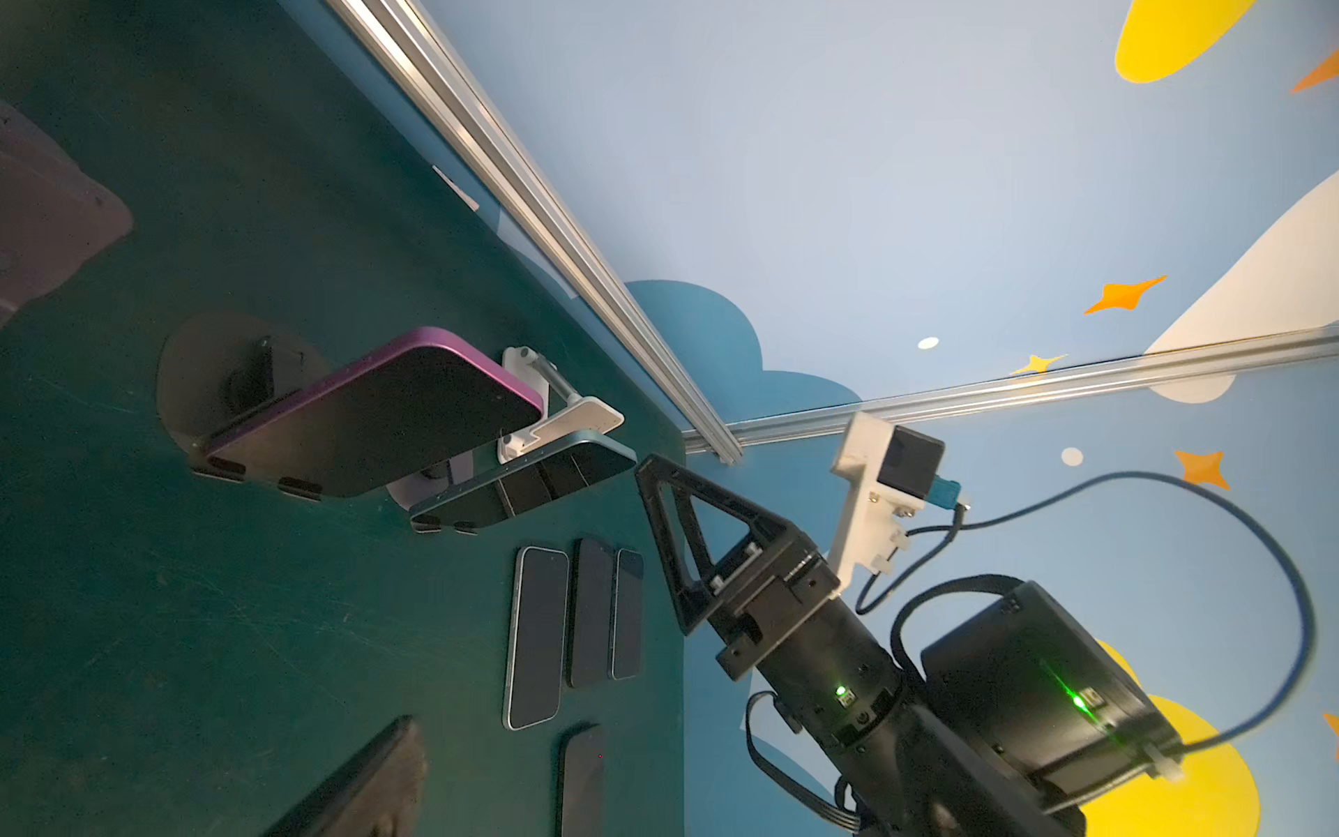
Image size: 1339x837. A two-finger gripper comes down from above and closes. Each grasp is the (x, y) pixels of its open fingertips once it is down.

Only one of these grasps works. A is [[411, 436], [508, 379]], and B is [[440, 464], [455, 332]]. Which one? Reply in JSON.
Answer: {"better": "B", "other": "slips"}

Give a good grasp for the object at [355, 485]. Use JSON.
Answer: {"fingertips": [[442, 325], [487, 477]]}

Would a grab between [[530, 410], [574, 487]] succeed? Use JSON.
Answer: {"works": false, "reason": "slips"}

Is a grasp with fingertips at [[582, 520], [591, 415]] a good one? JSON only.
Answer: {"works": true}

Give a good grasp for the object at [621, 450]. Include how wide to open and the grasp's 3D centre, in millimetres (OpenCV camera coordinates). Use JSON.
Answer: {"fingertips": [[572, 513], [575, 407]], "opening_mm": 63, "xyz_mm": [-53, -3, 290]}

